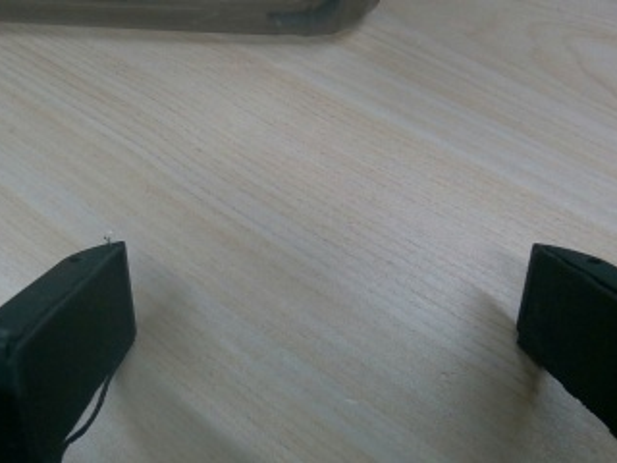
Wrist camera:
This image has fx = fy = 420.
1. quick check: the surface at x=438, y=120 or the surface at x=600, y=336 closer to cam?
The surface at x=600, y=336.
2. how far away is the surface at x=614, y=132 from the surface at x=213, y=332
Approx. 132mm.
3. How far does the surface at x=60, y=431 sit from the surface at x=600, y=336?
Approx. 86mm.
4. Depth estimate for the surface at x=213, y=332, please.
Approx. 98mm.
5. what is distance of the surface at x=610, y=168 to the camera
Approx. 125mm.
